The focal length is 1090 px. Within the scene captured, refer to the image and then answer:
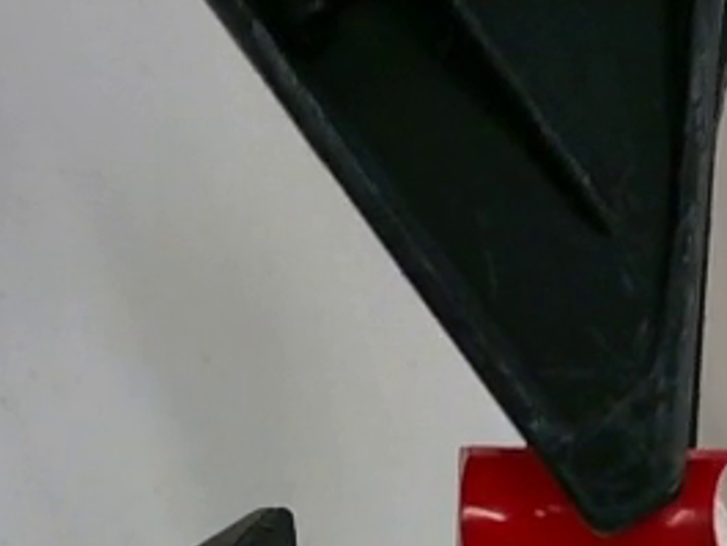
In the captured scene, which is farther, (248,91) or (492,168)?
(248,91)

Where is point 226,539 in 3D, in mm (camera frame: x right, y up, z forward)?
(-16, -31, 128)

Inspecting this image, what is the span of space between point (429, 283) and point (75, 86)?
21.28 inches

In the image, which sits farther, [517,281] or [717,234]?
[717,234]

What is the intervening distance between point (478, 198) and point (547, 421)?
0.093ft

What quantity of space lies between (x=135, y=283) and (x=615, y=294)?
0.459 metres

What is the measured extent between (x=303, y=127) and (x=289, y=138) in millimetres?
578

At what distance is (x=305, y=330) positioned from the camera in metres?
0.604

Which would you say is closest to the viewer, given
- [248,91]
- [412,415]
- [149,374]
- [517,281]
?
[517,281]

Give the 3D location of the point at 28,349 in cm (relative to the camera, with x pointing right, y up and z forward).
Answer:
(-14.5, -3.5, 50.6)

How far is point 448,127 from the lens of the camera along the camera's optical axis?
0.449ft

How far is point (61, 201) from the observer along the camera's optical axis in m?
0.576

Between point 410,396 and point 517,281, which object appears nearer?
point 517,281

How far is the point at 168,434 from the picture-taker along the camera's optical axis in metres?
0.511

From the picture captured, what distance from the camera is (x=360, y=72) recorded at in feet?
0.462

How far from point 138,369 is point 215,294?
0.236 feet

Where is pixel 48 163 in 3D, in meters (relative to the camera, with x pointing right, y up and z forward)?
(-0.156, 0.054, 0.590)

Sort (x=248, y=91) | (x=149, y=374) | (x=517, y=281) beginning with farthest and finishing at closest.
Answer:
1. (x=248, y=91)
2. (x=149, y=374)
3. (x=517, y=281)

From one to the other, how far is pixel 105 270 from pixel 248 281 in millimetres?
78

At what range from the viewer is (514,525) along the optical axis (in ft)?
0.439

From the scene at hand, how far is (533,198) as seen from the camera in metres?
0.132

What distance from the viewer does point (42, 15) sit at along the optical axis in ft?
2.187

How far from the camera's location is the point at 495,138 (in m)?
0.135
